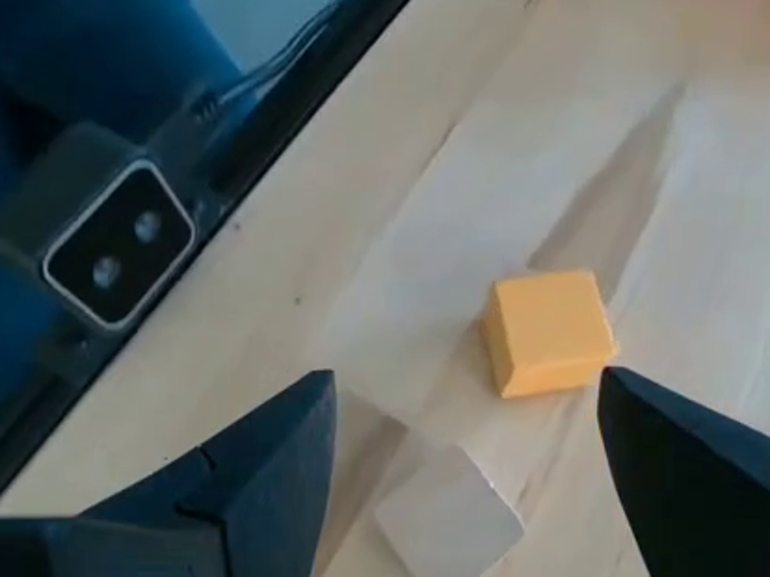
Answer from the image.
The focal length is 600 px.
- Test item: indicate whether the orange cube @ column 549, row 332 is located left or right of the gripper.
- Right
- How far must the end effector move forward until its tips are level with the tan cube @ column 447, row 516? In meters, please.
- 0.025 m
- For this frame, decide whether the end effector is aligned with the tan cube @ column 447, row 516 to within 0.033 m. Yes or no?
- No
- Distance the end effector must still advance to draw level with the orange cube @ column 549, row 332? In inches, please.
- 2.5 in
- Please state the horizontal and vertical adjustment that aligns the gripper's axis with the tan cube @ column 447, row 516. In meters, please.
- 0.003 m left, then 0.050 m down
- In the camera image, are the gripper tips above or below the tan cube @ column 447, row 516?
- Above
